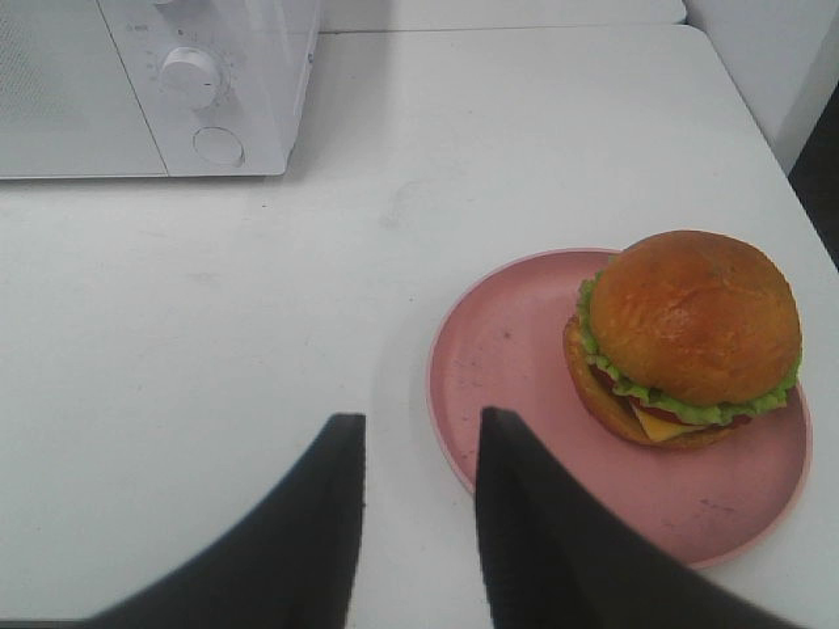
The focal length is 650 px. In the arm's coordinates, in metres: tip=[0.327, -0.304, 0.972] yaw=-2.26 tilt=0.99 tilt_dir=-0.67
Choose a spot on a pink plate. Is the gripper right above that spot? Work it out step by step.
Pink plate: at (513, 353)
Spot straight below the gripper: below the image
Error right in the image ≈ 0.059 m
Error up in the image ≈ 0.169 m
Image right, in the arm's axes = (cos(yaw), sin(yaw)) = (cos(-2.26), sin(-2.26)) = (-0.636, -0.772)
Image up, in the arm's axes = (-sin(yaw), cos(yaw)) = (0.772, -0.636)
Move = error right * image right + error up * image up = 0.059 * (-0.636, -0.772) + 0.169 * (0.772, -0.636) = (0.093, -0.153) m
Target = tip + move = (0.327, -0.304) + (0.093, -0.153) = (0.420, -0.457) m
Length of the move = sqrt(0.093^2 + (-0.153)^2) = 0.179 m
Lined up (within 0.02 m)? 0.179 >= 0.02, so no
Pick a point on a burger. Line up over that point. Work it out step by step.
Burger: at (688, 333)
Spot straight below the gripper: below the image
Error right in the image ≈ 0.130 m
Error up in the image ≈ 0.122 m
Image right, in the arm's axes = (cos(yaw), sin(yaw)) = (cos(-2.26), sin(-2.26)) = (-0.636, -0.772)
Image up, in the arm's axes = (-sin(yaw), cos(yaw)) = (0.772, -0.636)
Move = error right * image right + error up * image up = 0.130 * (-0.636, -0.772) + 0.122 * (0.772, -0.636) = (0.012, -0.178) m
Target = tip + move = (0.327, -0.304) + (0.012, -0.178) = (0.339, -0.482) m
Length of the move = sqrt(0.012^2 + (-0.178)^2) = 0.178 m
Lined up already (within 0.02 m)? 0.178 >= 0.02, so no
